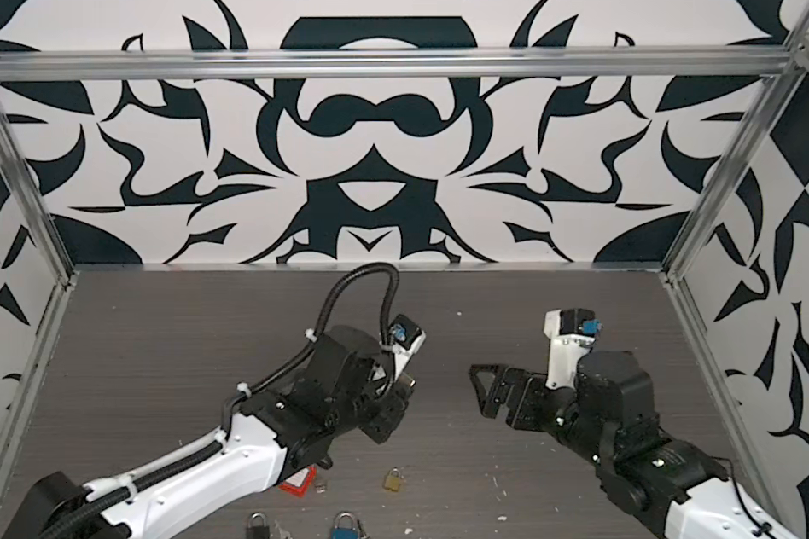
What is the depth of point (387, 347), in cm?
72.0
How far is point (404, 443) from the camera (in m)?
0.772
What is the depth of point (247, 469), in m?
0.555
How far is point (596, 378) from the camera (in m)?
0.611
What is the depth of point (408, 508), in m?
0.939
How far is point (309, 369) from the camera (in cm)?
65.9
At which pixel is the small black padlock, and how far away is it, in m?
(257, 534), 0.901 m
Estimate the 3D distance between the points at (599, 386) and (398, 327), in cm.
21.9
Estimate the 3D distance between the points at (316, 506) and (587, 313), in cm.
46.7
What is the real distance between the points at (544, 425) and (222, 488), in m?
0.366
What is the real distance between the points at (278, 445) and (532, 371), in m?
0.308
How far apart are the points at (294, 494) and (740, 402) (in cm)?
77.8
